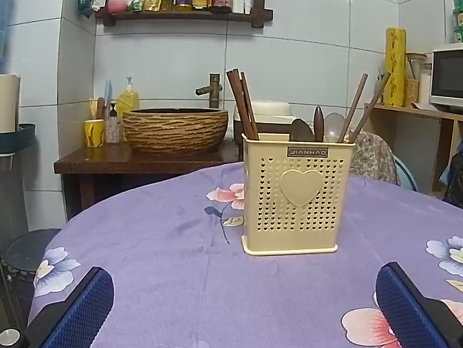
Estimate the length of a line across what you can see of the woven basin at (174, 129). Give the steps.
True size ≈ 13.9 cm
Edges: (175, 108), (175, 153)
Size in pixels = 153 − 108 = 45 px
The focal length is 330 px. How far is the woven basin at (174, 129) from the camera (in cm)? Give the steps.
Depth = focal length × true size ÷ size in pixels = 330 × 13.9 ÷ 45 = 101.9 cm
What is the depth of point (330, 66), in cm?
143.9
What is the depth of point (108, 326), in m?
0.264
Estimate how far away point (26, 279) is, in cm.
72.2
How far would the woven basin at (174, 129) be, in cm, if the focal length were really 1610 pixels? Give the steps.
Depth = focal length × true size ÷ size in pixels = 1610 × 13.9 ÷ 45 = 497.3 cm
